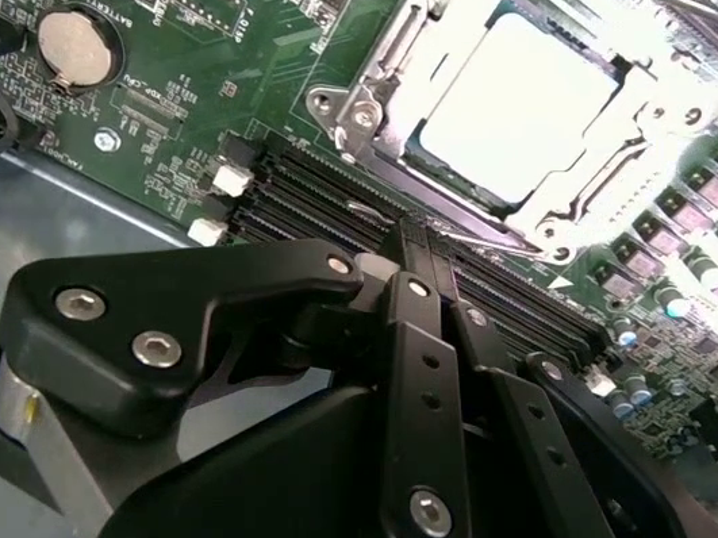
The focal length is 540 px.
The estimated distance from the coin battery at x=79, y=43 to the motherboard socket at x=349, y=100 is 8 centimetres.
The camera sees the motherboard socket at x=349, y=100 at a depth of 16 centimetres.
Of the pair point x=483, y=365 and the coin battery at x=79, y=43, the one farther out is the coin battery at x=79, y=43.
